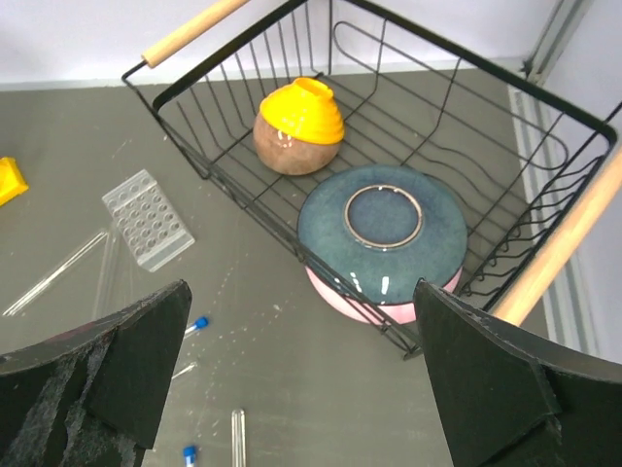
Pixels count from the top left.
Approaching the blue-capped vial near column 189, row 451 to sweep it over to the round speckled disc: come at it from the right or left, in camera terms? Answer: left
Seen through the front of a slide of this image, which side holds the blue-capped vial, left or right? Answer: left
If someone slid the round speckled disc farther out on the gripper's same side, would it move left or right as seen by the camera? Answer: right
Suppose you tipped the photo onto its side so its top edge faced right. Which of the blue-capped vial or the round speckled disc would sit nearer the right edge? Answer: the round speckled disc
